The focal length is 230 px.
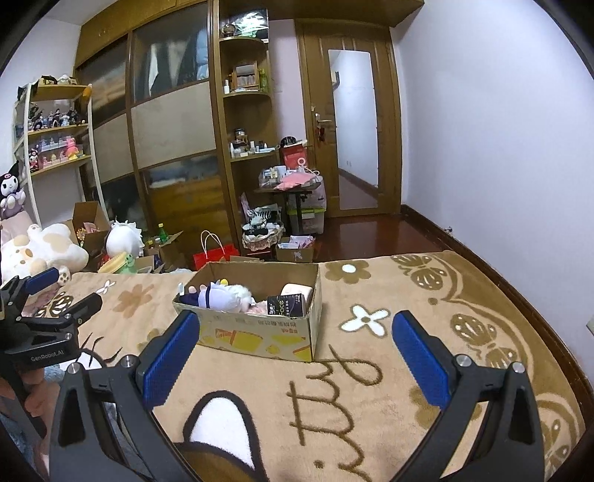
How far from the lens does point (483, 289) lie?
16.75 inches

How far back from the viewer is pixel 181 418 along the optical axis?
0.807ft

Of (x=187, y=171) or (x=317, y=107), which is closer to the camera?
(x=187, y=171)

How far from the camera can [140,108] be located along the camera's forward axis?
3.605ft

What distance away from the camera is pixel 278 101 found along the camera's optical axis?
1.662m

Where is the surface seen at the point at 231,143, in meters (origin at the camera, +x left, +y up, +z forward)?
(0.414, 0.655, 1.318)

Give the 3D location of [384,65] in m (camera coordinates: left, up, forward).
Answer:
(-0.819, 1.686, 1.519)

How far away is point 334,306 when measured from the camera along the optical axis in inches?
18.05

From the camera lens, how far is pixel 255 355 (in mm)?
365

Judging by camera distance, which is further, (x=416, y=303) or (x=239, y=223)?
(x=239, y=223)

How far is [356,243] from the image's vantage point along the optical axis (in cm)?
172.2

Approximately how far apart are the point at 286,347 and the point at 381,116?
2.112m

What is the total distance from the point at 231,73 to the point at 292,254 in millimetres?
1361

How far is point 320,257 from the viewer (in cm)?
156.6

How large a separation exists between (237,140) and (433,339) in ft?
5.327

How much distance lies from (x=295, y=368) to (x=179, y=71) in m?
1.727

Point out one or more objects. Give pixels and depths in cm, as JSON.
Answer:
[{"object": "cardboard box", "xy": [256, 333], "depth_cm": 33.2}, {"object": "blanket", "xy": [390, 408], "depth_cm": 24.2}]

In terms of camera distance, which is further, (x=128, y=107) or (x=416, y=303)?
(x=128, y=107)
